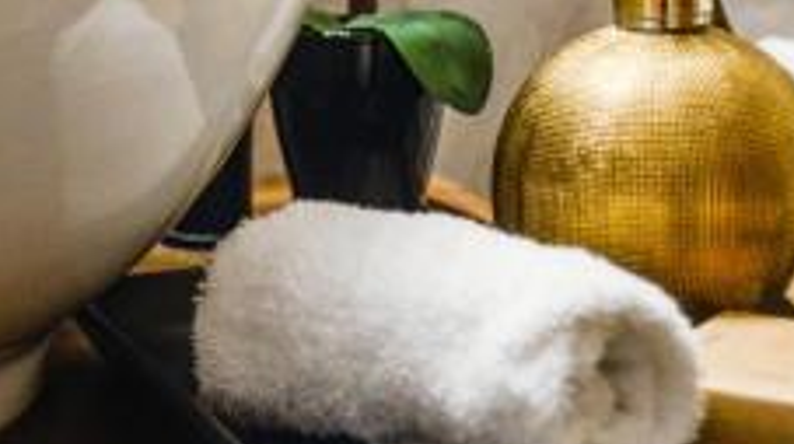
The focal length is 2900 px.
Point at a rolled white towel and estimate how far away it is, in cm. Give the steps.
Pixel: (449, 344)
Opposite edges: (201, 295), (697, 396)
Size in pixels = √((697 - 201)² + (396 - 295)²) = 506 px
Physical size ≈ 16.9 cm
Depth = focal length × physical size / size in pixels = 2900 × 16.9 / 506 = 96.9 cm
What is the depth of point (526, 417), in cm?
94.0
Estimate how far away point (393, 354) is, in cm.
97.4
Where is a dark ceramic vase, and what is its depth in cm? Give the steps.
Pixel: (355, 120)
Opposite edges: (299, 33), (407, 208)
Size in pixels = √((407 - 299)² + (208 - 33)²) = 206 px
Physical size ≈ 8.8 cm
Depth = focal length × physical size / size in pixels = 2900 × 8.8 / 206 = 123.9 cm
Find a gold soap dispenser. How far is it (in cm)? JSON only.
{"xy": [666, 124], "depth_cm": 110.9}
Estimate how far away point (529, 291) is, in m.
0.95
